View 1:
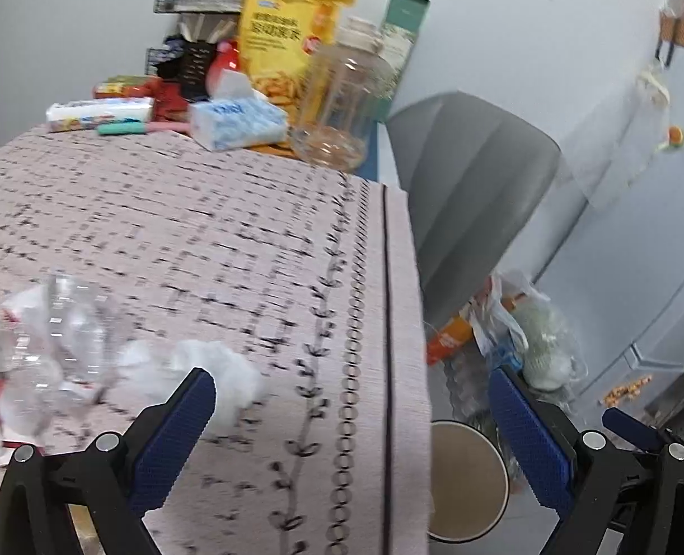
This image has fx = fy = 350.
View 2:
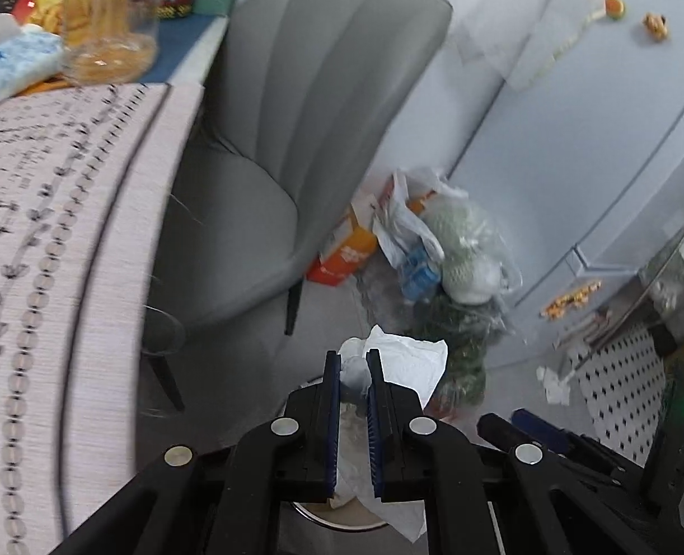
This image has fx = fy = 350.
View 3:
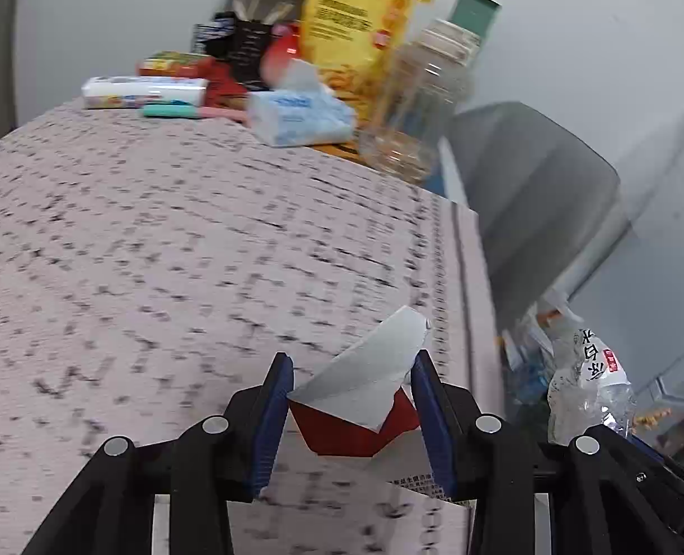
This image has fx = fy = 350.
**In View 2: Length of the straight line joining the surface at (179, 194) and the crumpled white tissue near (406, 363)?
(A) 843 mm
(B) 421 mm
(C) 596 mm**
C

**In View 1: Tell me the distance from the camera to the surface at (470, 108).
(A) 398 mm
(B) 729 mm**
B

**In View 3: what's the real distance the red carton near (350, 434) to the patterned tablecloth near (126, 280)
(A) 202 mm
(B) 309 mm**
A

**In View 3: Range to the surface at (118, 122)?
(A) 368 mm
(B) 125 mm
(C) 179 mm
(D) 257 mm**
A

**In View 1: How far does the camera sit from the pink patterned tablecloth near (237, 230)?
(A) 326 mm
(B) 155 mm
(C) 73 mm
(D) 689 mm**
A

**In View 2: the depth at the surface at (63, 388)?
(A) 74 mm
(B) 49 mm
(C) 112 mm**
C

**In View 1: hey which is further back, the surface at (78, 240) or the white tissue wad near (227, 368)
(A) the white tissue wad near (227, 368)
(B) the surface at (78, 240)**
B

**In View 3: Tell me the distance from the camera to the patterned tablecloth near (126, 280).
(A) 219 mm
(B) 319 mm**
A

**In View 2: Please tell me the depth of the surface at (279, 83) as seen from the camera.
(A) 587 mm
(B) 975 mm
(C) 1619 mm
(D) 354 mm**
A

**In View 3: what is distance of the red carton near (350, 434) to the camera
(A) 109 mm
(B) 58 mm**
A

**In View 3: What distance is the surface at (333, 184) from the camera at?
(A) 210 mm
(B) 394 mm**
B

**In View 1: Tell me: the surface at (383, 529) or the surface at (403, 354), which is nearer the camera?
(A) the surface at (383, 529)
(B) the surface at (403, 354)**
A

